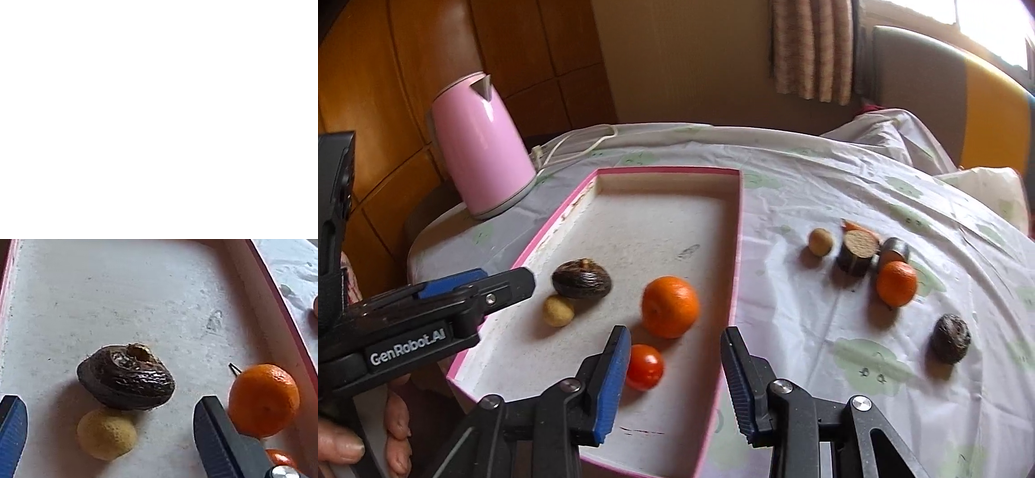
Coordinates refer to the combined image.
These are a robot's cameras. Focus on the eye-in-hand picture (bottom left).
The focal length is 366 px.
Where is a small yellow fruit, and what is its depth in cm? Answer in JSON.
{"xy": [106, 433], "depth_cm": 15.8}
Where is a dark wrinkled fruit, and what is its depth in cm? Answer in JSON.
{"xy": [125, 385], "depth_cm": 16.5}
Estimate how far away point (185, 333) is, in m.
0.240
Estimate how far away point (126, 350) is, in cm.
18.5
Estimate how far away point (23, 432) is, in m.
0.115
